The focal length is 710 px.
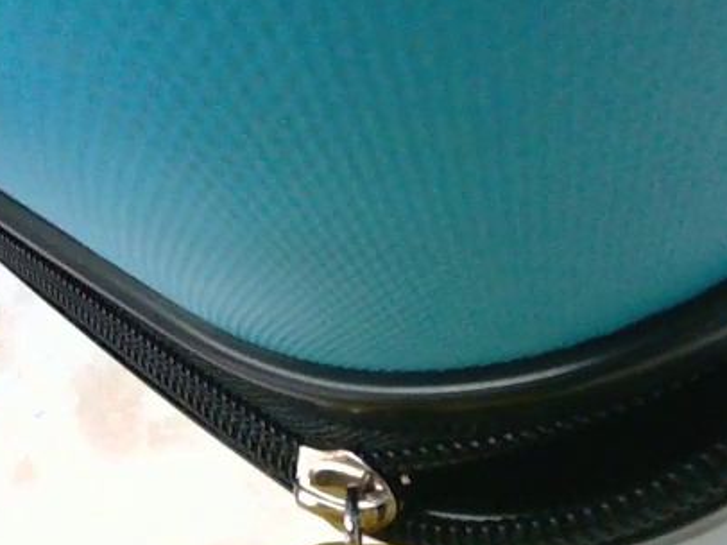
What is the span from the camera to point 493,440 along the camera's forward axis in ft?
0.297

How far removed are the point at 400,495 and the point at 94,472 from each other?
18.0 cm

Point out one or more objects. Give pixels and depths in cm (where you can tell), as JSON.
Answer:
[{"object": "slider", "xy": [348, 483], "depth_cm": 9.6}, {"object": "black zipper", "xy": [133, 350]}]

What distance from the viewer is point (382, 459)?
96 mm

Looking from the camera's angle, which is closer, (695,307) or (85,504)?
(695,307)

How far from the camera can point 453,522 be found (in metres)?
0.097

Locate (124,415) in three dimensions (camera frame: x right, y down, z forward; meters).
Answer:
(-0.085, 0.051, 0.246)

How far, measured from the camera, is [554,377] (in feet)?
0.275

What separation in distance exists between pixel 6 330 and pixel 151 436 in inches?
4.02

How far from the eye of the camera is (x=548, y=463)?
0.094 meters

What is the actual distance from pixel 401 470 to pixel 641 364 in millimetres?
34

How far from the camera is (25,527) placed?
0.808 feet

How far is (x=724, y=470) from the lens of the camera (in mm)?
89

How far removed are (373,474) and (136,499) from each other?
161 millimetres

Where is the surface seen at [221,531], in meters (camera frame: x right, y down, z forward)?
(-0.043, 0.079, 0.210)

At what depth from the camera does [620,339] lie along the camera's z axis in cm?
8.4

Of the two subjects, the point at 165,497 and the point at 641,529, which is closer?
the point at 641,529
